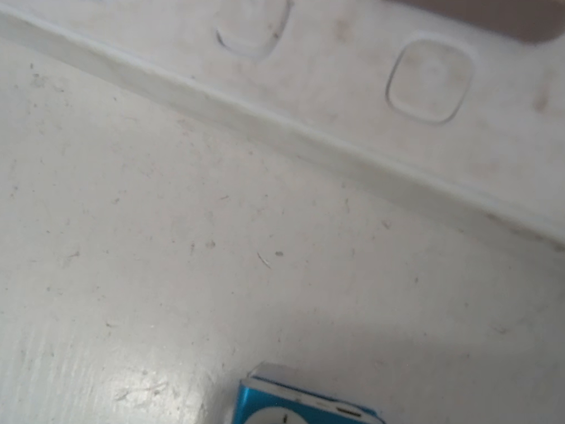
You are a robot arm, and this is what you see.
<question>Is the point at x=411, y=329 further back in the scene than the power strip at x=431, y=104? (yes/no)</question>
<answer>Yes</answer>
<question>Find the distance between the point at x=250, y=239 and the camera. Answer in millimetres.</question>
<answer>115 millimetres</answer>
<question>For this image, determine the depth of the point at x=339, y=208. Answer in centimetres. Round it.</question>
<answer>11 centimetres</answer>
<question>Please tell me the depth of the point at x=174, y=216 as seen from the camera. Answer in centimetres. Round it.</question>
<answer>12 centimetres</answer>
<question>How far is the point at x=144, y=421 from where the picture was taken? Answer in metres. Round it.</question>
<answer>0.11 metres</answer>
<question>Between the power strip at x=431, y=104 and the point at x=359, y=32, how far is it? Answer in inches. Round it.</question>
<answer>1 inch</answer>
